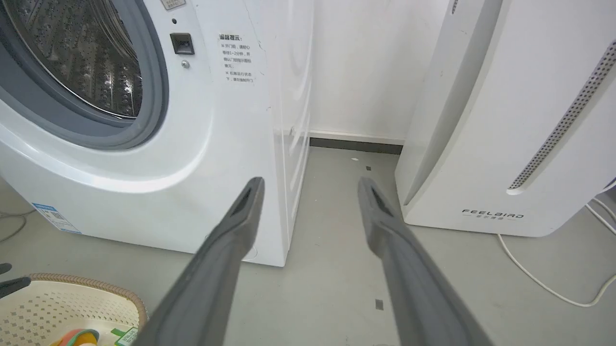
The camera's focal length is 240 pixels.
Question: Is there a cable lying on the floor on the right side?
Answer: Yes, a white one.

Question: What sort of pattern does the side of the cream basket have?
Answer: Rows of small holes.

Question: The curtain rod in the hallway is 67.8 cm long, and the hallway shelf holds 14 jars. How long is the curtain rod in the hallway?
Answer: The curtain rod in the hallway is 67.8 cm long.

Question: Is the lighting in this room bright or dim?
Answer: Bright.

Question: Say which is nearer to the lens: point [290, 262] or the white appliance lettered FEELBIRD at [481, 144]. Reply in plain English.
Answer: The white appliance lettered FEELBIRD at [481, 144].

